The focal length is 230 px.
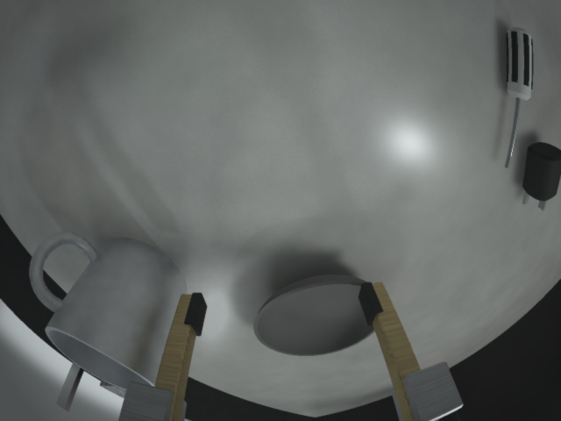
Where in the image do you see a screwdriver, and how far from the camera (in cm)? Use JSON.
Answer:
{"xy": [509, 81], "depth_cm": 9.1}

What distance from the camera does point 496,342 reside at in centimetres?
33.1

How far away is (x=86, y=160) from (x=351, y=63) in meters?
0.179

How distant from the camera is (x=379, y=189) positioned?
0.458 feet

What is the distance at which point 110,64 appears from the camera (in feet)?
0.306

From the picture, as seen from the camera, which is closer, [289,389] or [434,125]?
[434,125]

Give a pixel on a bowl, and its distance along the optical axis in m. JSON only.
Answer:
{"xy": [314, 317], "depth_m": 0.195}

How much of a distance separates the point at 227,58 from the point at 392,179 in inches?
4.72

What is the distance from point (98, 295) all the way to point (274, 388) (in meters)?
0.328

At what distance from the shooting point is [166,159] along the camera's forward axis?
0.125 meters

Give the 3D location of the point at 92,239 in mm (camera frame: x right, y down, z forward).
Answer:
(-159, 25, 153)

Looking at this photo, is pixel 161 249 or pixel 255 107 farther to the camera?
pixel 161 249

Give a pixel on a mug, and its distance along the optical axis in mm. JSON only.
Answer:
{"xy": [112, 307], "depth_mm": 102}

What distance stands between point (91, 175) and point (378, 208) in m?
0.201

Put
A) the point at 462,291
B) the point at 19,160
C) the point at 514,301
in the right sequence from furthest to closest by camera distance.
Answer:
1. the point at 514,301
2. the point at 462,291
3. the point at 19,160

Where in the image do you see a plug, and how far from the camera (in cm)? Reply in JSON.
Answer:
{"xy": [536, 173], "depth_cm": 11.1}

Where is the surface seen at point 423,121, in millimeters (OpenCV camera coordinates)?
(88, -55, 118)

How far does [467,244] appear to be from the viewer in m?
0.169

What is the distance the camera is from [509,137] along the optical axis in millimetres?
119

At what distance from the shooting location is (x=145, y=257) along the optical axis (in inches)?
5.71

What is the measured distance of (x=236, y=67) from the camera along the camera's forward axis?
0.103 meters
